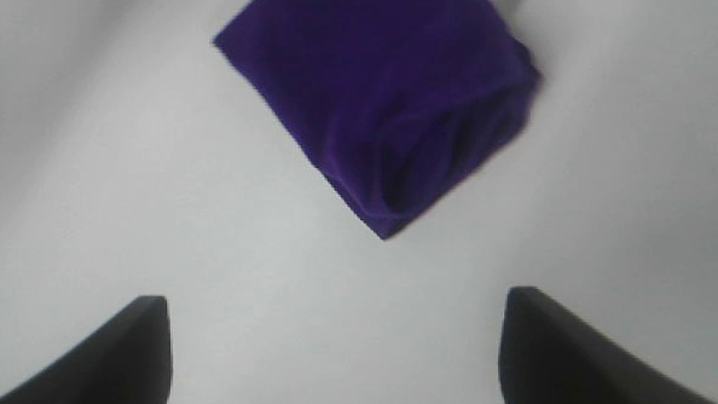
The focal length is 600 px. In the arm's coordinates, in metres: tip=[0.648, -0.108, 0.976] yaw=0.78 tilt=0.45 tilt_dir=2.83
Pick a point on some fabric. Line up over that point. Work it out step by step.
Fabric: pixel (394, 73)
Where the gripper would land: (409, 248)
Gap right in the image ≈ -0.008 m
Gap up in the image ≈ 0.099 m
Image right, in the arm's axes = (cos(yaw), sin(yaw)) = (cos(0.78), sin(0.78)) = (0.711, 0.703)
Image up, in the arm's axes = (-sin(yaw), cos(yaw)) = (-0.703, 0.711)
Move = gap right · image right + gap up · image up = -0.008 · (0.711, 0.703) + 0.099 · (-0.703, 0.711) = (-0.075, 0.065) m
New position = tip + move = (0.648, -0.108) + (-0.075, 0.065) = (0.573, -0.043) m
Distance to move = √((-0.075)² + 0.065²) = 0.099 m
Lined up before moving (within 0.02 m)? 0.099 ≥ 0.02, so no
